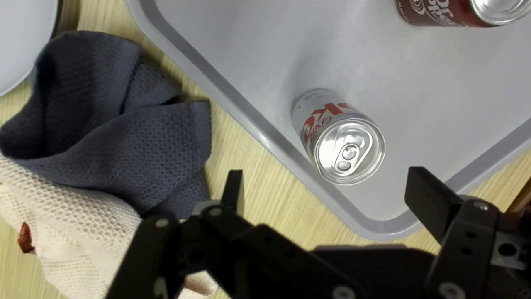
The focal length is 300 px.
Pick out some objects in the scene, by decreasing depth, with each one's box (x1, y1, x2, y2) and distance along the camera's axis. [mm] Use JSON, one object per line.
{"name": "gray tray", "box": [128, 0, 531, 240], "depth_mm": 327}
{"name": "small red object", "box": [18, 222, 35, 254], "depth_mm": 308}
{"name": "dark gray towel", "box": [0, 31, 211, 218], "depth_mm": 288}
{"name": "cream cloth", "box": [0, 155, 217, 299], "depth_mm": 274}
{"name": "white plate", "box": [0, 0, 58, 96], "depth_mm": 267}
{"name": "silver soda can", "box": [292, 89, 385, 185], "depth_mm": 222}

